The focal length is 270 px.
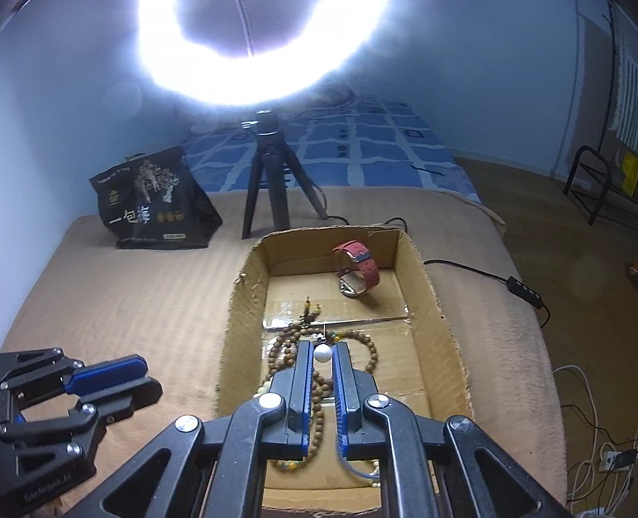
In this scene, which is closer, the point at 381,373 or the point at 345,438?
the point at 345,438

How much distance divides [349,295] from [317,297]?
0.117 ft

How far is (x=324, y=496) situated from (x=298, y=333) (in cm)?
15.8

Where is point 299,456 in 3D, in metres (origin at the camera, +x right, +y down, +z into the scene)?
(-0.006, 0.058, 0.064)

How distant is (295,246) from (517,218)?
45.73 inches

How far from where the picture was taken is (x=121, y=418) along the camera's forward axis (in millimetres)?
94

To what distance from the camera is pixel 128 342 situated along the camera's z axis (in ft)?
0.90

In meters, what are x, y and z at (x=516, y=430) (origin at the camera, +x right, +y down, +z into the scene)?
(0.194, 0.162, 0.168)

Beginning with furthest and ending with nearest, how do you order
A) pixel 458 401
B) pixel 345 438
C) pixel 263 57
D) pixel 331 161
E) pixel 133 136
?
pixel 133 136 > pixel 331 161 > pixel 263 57 > pixel 458 401 > pixel 345 438

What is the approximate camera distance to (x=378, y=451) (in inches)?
2.52

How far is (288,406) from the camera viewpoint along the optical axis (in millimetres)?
78

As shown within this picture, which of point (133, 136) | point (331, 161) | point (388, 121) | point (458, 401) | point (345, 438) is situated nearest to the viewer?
point (345, 438)

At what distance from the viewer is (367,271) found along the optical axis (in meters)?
0.26

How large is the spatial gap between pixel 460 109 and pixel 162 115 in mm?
1549

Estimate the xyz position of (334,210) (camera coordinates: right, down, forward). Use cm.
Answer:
(2.5, -8.1, 44.3)

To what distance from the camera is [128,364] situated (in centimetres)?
12.6

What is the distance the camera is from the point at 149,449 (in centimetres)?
4.9

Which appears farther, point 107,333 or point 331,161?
point 331,161

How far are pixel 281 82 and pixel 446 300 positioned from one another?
11.83 inches

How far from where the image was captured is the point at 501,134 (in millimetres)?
1279

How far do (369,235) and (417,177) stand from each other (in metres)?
0.32

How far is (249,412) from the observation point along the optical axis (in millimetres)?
71

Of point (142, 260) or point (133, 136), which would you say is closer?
point (142, 260)
